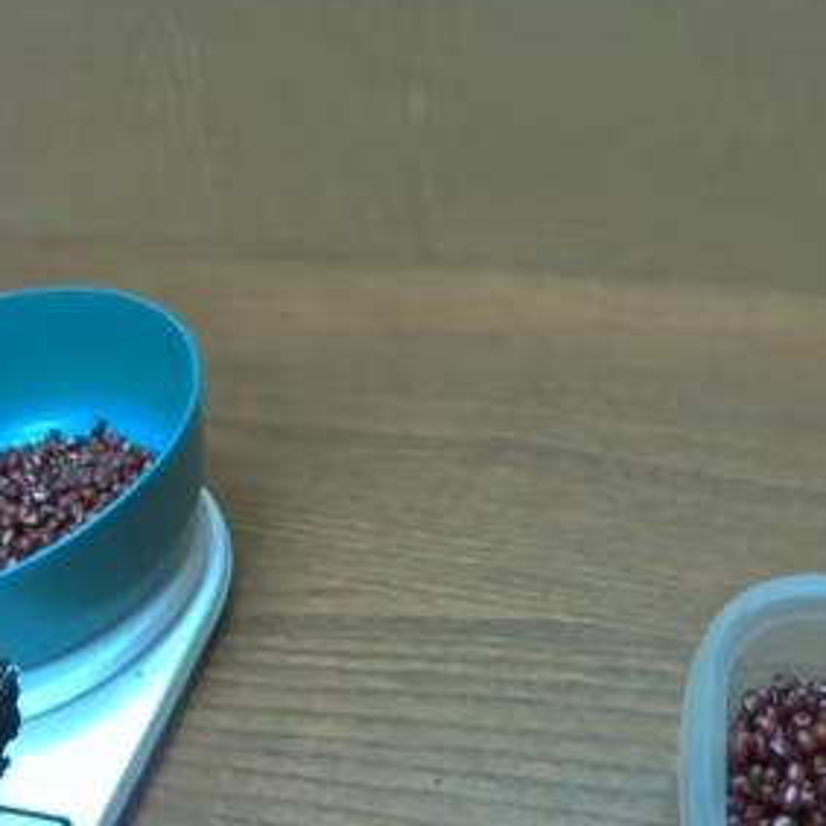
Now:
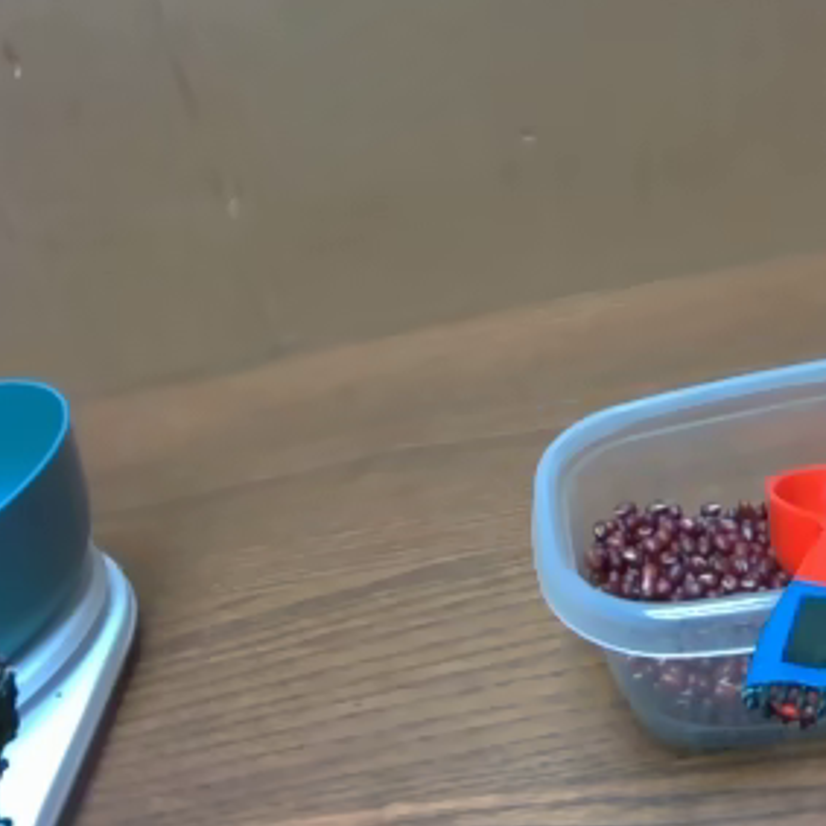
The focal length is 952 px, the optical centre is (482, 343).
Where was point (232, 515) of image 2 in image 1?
[346, 470]
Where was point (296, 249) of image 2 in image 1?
[474, 163]
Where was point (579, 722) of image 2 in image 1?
out of view
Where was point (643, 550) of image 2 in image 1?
[795, 744]
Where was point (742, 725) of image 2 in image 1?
out of view
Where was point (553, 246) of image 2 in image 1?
[758, 234]
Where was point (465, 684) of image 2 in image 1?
[556, 799]
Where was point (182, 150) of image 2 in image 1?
[376, 27]
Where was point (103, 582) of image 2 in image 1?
[203, 544]
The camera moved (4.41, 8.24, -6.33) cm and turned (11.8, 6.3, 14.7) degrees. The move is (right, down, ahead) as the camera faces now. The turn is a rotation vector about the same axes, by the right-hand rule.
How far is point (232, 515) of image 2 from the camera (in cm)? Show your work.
Match in image 1: (346, 470)
Lens distortion: small
Without the rotation = (346, 470) rotated by (-11.8, -6.3, -14.7) degrees = (293, 729)
Disparity in y = 729 - 515 = 214 px
Pixels from centre = 729 - 343 = 386 px
Depth = (focal length * move down - pixels from centre * move ahead) / disparity = (952 * 8.24 - 386 * (-6.33)) / 214 = (7844.48 - (-2443.38)) / 214 = 10287.86 / 214 = 48.1 cm
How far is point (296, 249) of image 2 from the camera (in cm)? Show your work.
Match in image 1: (474, 163)
Lens distortion: small
Without the rotation = (474, 163) rotated by (-11.8, -6.3, -14.7) degrees = (350, 380)
Disparity in y = 380 - 249 = 131 px
Pixels from centre = 380 - 343 = 37 px
Depth = (focal length * move down - pixels from centre * move ahead) / disparity = (952 * 8.24 - 37 * (-6.33)) / 131 = (7844.48 - (-234.21)) / 131 = 8078.69 / 131 = 61.7 cm
